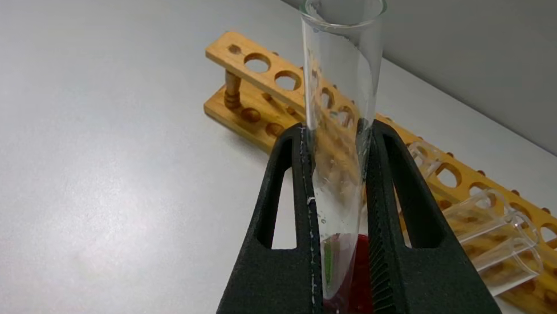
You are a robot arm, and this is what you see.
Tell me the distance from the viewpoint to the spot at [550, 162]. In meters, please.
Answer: Approximately 0.420 meters
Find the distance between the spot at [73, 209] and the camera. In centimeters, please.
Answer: Approximately 30.6 centimeters
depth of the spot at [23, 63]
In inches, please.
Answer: Approximately 14.8 inches
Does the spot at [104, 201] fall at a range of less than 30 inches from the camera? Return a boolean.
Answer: True
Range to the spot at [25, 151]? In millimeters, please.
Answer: Approximately 326 millimeters
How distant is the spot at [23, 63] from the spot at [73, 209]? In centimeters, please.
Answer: Approximately 17.4 centimeters
